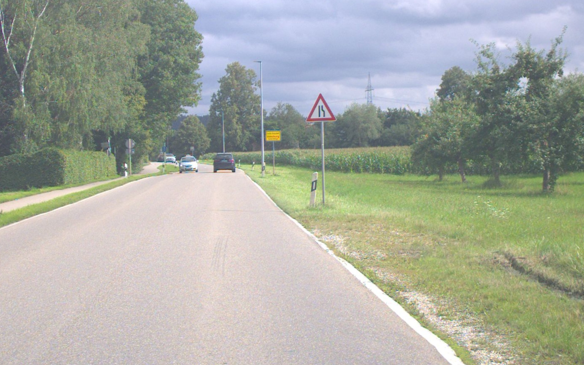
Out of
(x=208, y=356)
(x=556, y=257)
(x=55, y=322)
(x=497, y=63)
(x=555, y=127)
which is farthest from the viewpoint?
(x=497, y=63)

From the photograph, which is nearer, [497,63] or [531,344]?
[531,344]

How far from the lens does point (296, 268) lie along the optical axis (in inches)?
738

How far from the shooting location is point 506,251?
21258 millimetres

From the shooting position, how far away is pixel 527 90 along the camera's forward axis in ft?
200

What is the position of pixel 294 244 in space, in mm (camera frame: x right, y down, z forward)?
(35, 1000, 23583)

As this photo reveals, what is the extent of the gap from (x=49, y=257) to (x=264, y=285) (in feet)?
17.8

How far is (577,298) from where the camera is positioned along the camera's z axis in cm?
1521

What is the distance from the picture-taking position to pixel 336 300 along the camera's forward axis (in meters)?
14.8

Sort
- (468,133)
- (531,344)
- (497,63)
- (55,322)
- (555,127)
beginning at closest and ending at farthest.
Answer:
(531,344), (55,322), (555,127), (497,63), (468,133)

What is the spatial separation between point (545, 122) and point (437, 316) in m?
47.7

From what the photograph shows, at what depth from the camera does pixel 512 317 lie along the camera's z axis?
1357 cm

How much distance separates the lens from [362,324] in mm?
12898

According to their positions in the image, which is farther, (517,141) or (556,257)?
(517,141)

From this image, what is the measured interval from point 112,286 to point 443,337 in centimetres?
516

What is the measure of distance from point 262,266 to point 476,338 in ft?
22.8

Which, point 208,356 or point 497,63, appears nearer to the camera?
point 208,356

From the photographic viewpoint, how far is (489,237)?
24.1 m

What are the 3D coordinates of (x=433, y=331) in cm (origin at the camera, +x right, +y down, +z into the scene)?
(120, 126, 1234)

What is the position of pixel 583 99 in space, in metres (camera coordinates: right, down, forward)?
(12.05, -3.40, 60.22)

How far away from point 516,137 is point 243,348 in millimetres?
50900

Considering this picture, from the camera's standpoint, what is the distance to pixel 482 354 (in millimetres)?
11261

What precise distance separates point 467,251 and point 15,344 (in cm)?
1090
